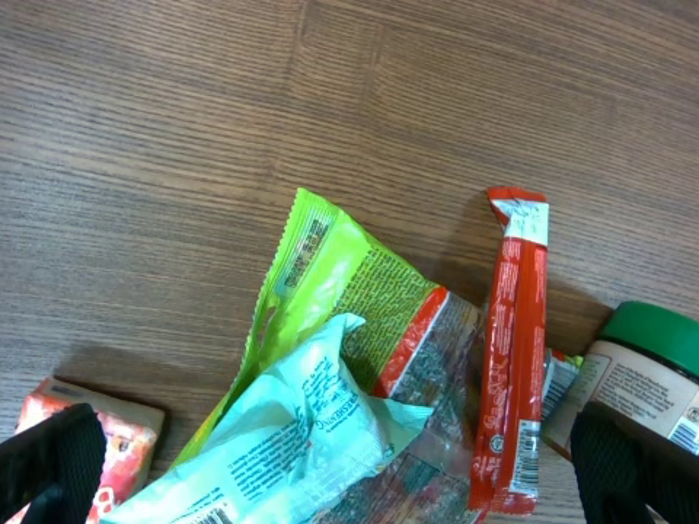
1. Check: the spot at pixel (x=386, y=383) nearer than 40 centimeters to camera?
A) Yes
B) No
A)
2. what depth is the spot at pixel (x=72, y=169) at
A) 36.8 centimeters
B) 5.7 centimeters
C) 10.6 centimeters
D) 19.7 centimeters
D)
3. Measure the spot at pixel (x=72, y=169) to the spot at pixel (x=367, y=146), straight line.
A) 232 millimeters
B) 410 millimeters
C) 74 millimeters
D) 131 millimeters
D)
